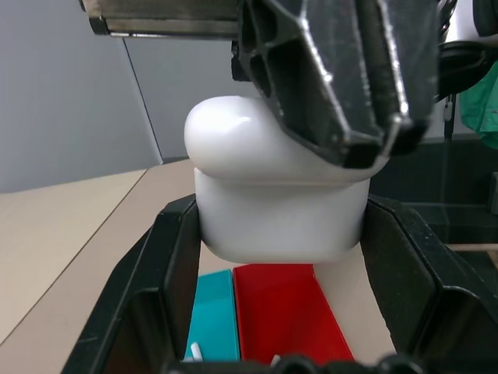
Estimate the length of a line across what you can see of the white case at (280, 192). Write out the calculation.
Physical span ≈ 4.9 cm
Opposite edges: (192, 163), (362, 219)
Span in the image = sqrt((362 - 192)^2 + (219 - 163)^2) = 179 px
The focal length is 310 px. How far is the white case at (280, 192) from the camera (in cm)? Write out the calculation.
Depth = focal length * physical span / span in the image = 310 * 4.9 / 179 = 8.5 cm
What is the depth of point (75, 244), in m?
0.433
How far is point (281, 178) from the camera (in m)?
0.073
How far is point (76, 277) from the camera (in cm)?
35.9
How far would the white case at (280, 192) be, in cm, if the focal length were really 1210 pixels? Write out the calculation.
Depth = focal length * physical span / span in the image = 1210 * 4.9 / 179 = 33.1 cm
